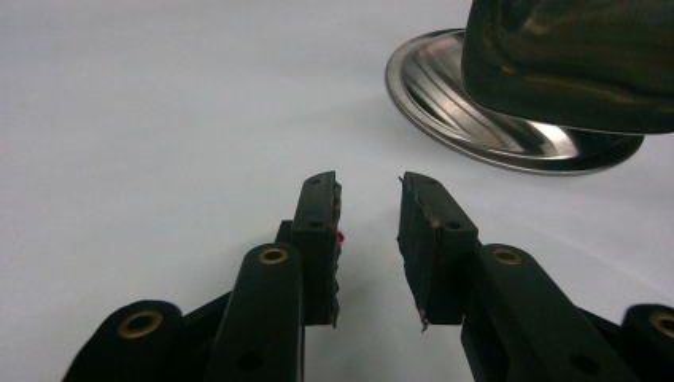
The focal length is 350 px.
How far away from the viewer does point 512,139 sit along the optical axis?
16.9cm

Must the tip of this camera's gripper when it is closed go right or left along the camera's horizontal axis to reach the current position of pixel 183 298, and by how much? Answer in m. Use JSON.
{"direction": "left", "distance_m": 0.060}

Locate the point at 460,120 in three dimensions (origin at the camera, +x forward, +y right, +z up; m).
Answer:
(0.177, 0.064, 0.036)

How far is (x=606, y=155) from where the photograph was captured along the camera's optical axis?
0.545 ft

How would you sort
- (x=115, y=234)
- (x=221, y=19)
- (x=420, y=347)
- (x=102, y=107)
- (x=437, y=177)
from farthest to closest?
(x=221, y=19) → (x=102, y=107) → (x=437, y=177) → (x=115, y=234) → (x=420, y=347)

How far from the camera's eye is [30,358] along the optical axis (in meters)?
0.100

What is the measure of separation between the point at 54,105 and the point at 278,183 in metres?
0.132

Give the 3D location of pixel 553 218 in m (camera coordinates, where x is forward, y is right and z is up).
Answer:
(0.141, 0.090, -0.012)

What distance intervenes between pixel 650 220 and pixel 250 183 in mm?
169

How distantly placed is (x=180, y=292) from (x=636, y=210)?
185mm

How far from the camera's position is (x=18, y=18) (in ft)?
0.785

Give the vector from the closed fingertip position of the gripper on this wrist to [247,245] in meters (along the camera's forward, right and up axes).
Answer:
(0.015, -0.043, -0.014)

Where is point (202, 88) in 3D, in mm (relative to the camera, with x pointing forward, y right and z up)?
(193, -75, 58)

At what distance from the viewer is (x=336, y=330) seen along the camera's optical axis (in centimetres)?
10.9

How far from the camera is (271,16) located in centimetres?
25.8

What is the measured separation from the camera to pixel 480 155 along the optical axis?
162 mm

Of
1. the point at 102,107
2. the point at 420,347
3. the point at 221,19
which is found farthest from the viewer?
the point at 221,19

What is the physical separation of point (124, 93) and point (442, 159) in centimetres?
17.2

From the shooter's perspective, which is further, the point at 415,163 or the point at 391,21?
the point at 391,21

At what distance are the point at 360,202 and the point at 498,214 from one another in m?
0.057

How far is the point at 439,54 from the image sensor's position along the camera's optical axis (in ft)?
0.728

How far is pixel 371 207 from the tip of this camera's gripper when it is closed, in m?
0.029

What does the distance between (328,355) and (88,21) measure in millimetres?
279

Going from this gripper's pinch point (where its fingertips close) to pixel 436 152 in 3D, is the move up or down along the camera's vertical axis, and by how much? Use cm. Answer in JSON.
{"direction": "up", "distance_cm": 2.5}

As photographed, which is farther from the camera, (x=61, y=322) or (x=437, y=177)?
(x=437, y=177)

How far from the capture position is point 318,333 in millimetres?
108

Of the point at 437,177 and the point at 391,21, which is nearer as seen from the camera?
the point at 437,177
